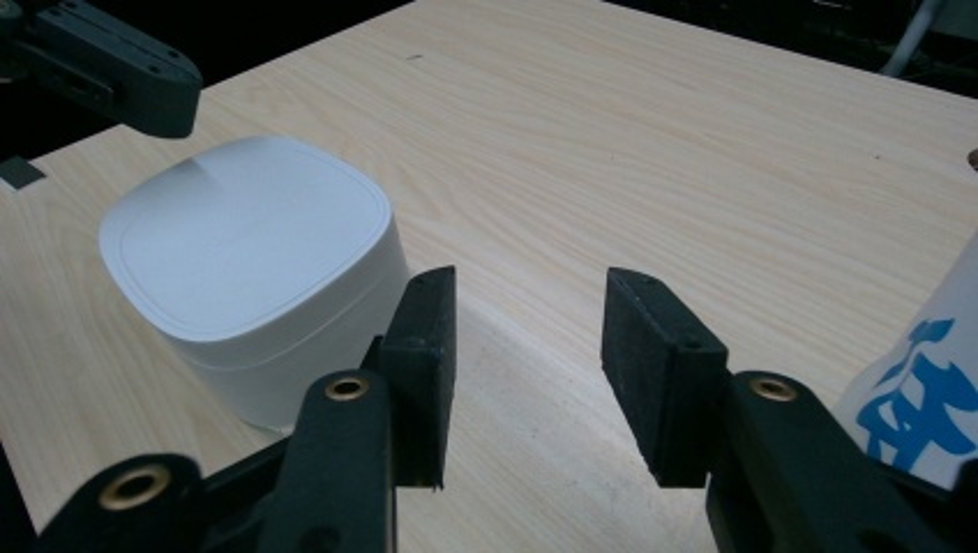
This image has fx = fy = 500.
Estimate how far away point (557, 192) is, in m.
0.329
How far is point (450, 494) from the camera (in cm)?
20.5
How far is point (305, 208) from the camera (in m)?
0.152
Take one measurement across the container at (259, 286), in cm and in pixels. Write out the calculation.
Actual size ≈ 7.3 cm
Edge pixels: (174, 344), (355, 169)
Apparent size = √((355 - 174)² + (344 - 169)²) = 252 px
